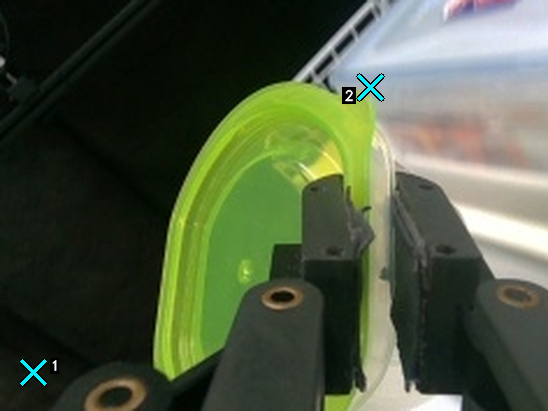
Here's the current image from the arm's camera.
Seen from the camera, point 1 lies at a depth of 118.5 cm.
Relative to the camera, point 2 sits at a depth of 25.0 cm.
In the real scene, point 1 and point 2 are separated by 117.9 cm, point to point.
